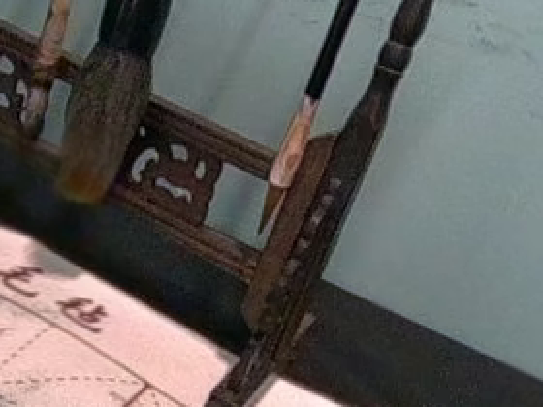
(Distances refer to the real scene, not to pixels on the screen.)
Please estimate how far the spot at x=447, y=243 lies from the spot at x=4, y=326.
Approx. 25 centimeters
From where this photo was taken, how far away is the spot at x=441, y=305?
Approx. 45 centimeters
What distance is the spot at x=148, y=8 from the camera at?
Approx. 30 centimeters
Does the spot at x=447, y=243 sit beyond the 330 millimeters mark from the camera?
Yes
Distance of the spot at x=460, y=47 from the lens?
Approx. 41 centimeters
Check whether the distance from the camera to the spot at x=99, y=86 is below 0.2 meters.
No
